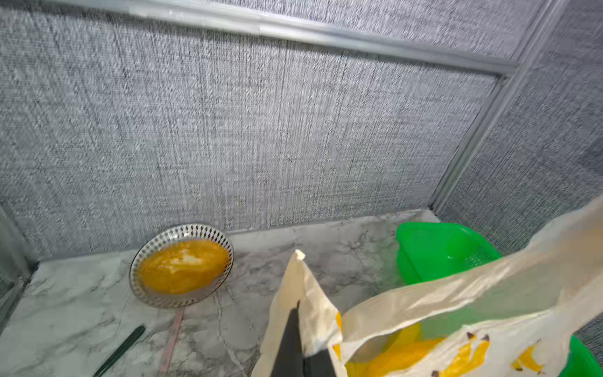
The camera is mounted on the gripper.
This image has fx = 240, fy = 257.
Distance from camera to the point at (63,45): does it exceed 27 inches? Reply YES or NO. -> NO
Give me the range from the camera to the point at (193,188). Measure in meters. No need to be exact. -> 0.56
